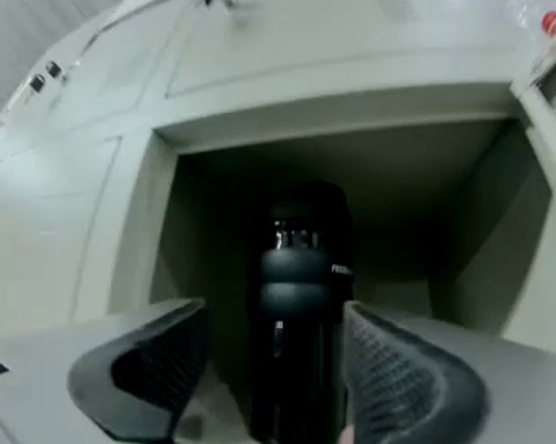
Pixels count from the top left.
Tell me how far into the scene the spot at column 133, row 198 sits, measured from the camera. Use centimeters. Roughly 14.1 cm from the viewpoint.
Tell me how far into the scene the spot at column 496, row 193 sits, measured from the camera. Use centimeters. Roughly 20.2 cm from the viewpoint.
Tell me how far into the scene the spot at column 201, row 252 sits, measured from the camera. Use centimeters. Roughly 20.6 cm from the viewpoint.
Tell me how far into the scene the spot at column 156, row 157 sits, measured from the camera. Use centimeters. Roughly 15.7 cm from the viewpoint.
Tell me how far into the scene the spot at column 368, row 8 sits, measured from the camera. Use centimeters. Roughly 14.9 cm from the viewpoint.
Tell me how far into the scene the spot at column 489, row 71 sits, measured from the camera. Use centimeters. Roughly 10.8 cm from the viewpoint.
